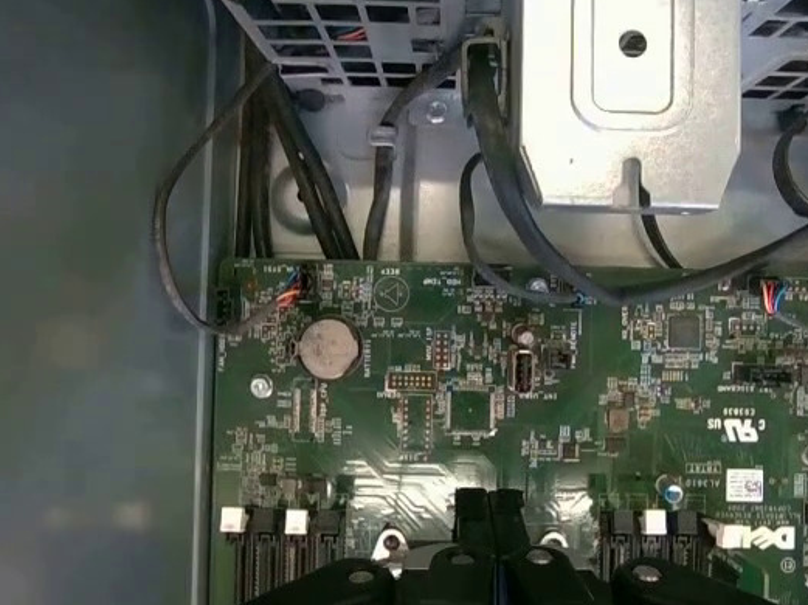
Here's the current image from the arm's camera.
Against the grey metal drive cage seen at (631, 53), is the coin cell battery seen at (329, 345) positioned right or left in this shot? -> Left.
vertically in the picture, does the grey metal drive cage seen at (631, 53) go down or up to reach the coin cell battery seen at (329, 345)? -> Down.
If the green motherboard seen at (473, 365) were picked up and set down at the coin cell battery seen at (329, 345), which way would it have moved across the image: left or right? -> Left.
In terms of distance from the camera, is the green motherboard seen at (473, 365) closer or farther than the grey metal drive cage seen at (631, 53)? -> Farther.
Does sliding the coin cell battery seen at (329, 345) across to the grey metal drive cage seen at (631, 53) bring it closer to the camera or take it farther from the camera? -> Closer.
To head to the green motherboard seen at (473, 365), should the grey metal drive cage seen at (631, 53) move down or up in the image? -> Down.
